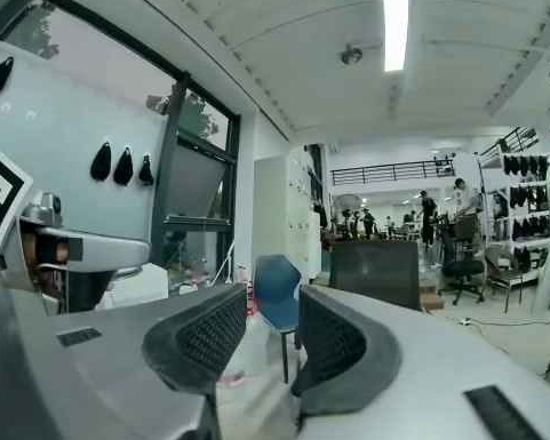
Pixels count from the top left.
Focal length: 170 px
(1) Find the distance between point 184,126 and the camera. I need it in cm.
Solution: Roughly 150.6 centimetres.
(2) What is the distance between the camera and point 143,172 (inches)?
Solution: The depth is 44.1 inches.
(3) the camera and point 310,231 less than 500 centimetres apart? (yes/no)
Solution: Yes
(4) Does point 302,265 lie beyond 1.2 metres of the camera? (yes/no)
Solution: Yes
